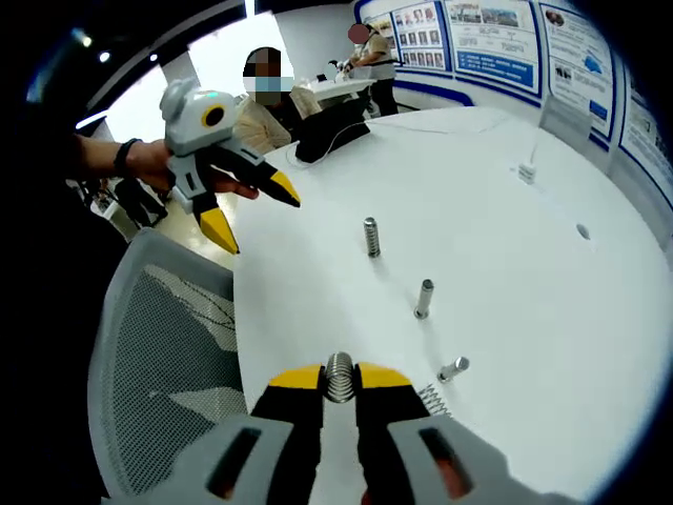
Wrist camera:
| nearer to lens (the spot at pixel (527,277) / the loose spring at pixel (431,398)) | loose spring at pixel (431,398) |
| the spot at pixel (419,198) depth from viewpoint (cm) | 34.1 |
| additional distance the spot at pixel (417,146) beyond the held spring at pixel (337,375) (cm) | 36.2 |
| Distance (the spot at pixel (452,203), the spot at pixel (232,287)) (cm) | 38.1 |
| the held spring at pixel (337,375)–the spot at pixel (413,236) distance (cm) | 23.6 |
